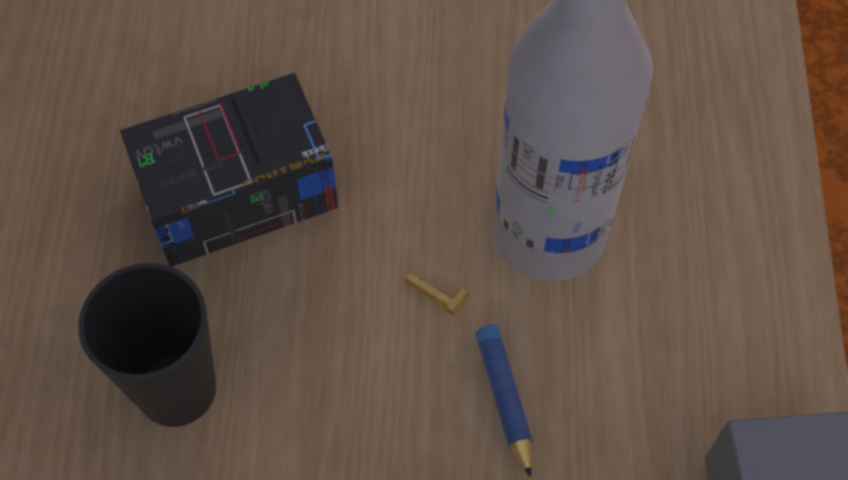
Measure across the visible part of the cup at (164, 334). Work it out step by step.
Physical size ≈ 6.6 cm
Edge pixels: (115, 384), (202, 297)
Size in pixels = √((202 - 115)² + (384 - 297)²) = 123 px
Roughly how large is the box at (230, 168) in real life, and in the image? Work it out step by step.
Physical size ≈ 11.6 cm
Edge pixels: (144, 199), (322, 136)
Size in pixels = √((322 - 144)² + (199 - 136)²) = 189 px
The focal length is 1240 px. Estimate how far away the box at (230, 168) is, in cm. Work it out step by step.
Depth = focal length × physical size / size in pixels = 1240 × 11.6 / 189 = 76.1 cm
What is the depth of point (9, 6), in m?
0.91
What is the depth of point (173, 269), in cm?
69.2
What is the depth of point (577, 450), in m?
0.75
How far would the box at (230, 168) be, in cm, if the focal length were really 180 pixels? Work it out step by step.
Depth = focal length × physical size / size in pixels = 180 × 11.6 / 189 = 11.0 cm
